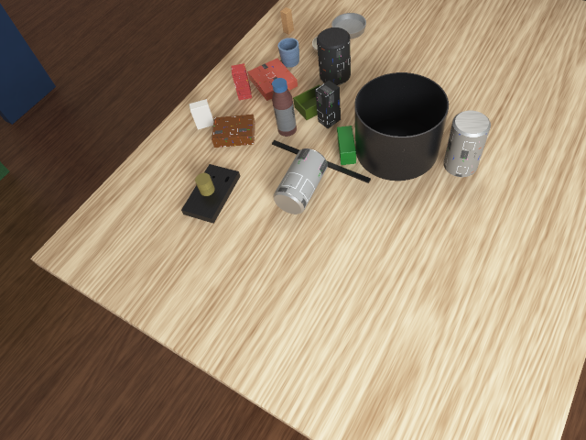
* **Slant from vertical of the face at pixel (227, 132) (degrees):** 90 deg
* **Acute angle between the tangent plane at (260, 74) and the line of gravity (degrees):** 90 deg
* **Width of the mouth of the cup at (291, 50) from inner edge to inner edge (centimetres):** 4.3 cm
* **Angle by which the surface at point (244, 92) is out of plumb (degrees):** 0 deg
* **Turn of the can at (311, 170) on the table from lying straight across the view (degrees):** 65 deg
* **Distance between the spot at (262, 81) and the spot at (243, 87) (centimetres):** 5.5 cm
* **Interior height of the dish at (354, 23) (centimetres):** 1.3 cm
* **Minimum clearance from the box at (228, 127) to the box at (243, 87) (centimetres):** 7.7 cm
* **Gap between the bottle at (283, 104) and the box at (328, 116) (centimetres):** 5.0 cm
